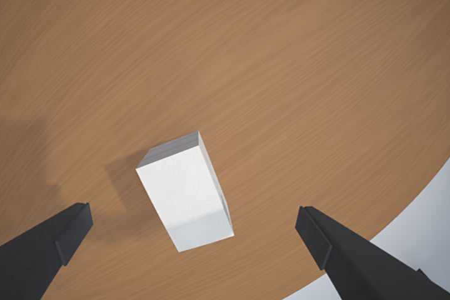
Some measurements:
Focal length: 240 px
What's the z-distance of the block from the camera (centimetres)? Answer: 11.2
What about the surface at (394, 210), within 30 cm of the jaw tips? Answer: yep
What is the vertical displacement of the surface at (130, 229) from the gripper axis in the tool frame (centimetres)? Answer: down by 4.6
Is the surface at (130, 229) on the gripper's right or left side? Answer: left
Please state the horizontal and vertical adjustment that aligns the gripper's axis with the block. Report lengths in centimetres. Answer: left by 0.4; up by 0.2
